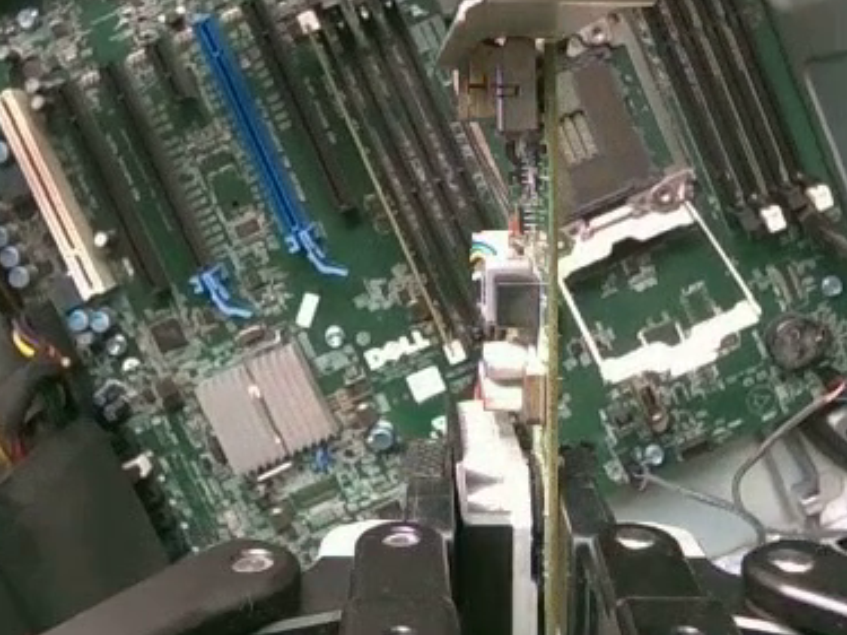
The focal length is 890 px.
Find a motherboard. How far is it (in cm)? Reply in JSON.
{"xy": [224, 166], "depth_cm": 35.5}
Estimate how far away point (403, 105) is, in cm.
35.2
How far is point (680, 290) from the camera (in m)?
0.36
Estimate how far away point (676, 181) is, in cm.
35.7
